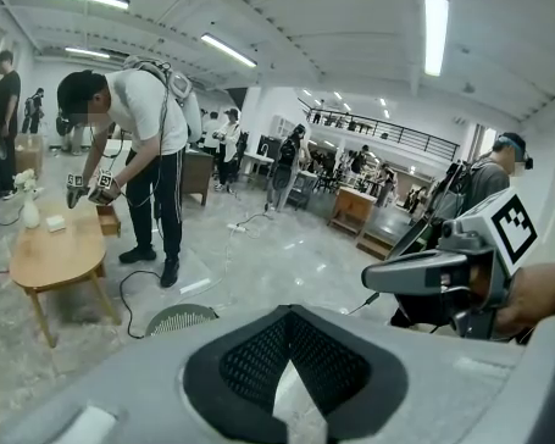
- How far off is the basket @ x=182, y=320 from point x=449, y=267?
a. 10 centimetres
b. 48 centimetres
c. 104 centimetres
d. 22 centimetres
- c
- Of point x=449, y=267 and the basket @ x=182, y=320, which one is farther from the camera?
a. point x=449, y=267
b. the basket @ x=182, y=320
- b
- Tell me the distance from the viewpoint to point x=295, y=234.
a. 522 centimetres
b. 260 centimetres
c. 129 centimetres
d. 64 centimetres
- b
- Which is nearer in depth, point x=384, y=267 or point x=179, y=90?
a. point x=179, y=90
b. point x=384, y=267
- b
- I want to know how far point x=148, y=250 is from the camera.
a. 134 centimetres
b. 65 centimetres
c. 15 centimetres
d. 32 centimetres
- a
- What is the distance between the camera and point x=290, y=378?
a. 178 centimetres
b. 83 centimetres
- b
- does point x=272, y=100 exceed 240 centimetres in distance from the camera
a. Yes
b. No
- a
